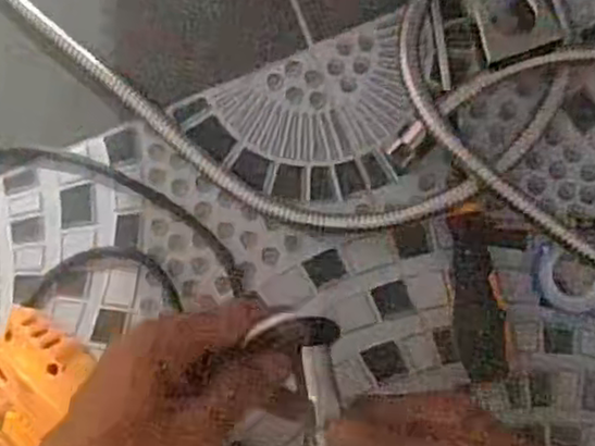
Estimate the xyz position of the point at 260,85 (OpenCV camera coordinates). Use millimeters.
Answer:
(-23, -87, 469)

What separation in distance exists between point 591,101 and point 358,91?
14.4 centimetres

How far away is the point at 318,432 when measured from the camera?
0.34 m

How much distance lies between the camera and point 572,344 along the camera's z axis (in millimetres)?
454

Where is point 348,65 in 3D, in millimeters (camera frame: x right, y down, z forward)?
(33, -99, 467)

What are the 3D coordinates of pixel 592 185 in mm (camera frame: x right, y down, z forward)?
(183, -23, 457)

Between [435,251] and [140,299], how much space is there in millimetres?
187

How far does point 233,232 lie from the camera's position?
46.9cm

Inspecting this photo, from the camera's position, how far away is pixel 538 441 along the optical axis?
45.9cm

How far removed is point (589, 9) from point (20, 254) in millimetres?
390

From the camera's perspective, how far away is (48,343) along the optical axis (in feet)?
1.39

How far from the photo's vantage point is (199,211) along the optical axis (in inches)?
18.52

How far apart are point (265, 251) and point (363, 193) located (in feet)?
0.23

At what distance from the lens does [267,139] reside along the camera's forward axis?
0.47 m

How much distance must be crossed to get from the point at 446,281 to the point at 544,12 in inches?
6.65

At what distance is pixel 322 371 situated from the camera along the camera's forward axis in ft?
1.15

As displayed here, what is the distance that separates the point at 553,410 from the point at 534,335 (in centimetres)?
4.9

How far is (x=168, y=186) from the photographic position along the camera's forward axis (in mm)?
471
